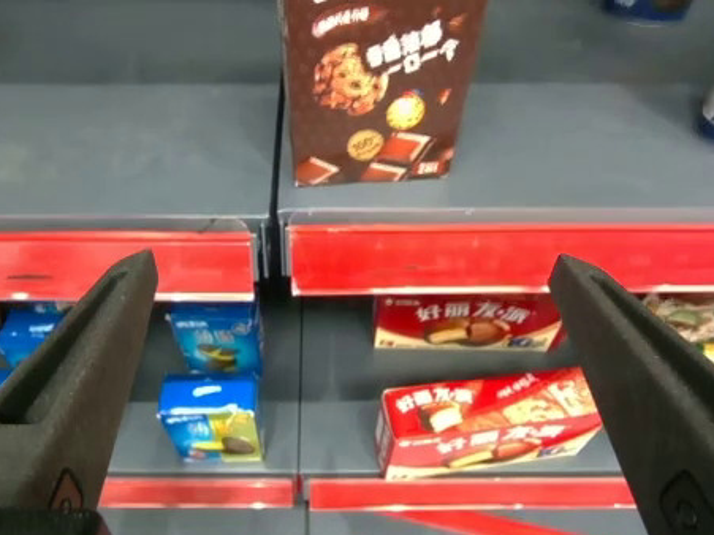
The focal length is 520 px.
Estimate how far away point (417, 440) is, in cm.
54.2
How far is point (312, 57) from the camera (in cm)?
24.6
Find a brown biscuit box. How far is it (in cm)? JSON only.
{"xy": [380, 54], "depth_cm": 25.0}
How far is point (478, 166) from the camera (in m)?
0.33
